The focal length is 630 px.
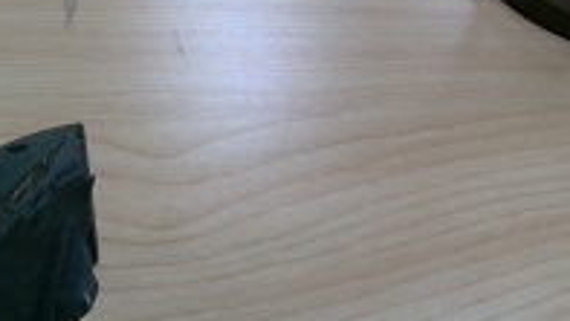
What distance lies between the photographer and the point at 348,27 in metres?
0.245

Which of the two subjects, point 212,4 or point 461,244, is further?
point 212,4

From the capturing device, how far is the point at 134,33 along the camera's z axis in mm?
217

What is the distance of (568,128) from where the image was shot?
22.0 centimetres

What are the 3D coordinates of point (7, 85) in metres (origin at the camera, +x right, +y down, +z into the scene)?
(-0.082, -0.022, 0.187)

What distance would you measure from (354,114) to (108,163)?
80 millimetres

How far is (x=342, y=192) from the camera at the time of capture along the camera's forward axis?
17.7 cm

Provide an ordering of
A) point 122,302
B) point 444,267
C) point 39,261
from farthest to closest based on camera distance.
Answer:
point 444,267 > point 122,302 > point 39,261

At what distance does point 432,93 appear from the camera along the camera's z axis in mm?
221

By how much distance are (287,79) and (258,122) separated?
0.026 metres

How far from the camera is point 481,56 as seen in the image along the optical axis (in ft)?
0.808

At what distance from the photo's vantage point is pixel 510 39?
0.261m

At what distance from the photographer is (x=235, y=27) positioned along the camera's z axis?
23.1 cm

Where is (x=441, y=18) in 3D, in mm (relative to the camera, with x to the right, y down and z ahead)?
(66, -60, 264)

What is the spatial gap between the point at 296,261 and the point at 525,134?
4.03 inches

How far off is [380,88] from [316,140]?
0.040 m

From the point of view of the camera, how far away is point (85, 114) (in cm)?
18.4

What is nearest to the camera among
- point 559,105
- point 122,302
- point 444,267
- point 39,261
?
point 39,261

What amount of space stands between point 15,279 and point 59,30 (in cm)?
15.5

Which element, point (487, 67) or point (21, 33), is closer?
point (21, 33)

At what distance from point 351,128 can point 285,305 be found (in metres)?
0.071

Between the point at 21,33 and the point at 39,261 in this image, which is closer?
the point at 39,261

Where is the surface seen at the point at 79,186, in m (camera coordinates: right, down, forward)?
(-0.029, 0.004, 0.089)
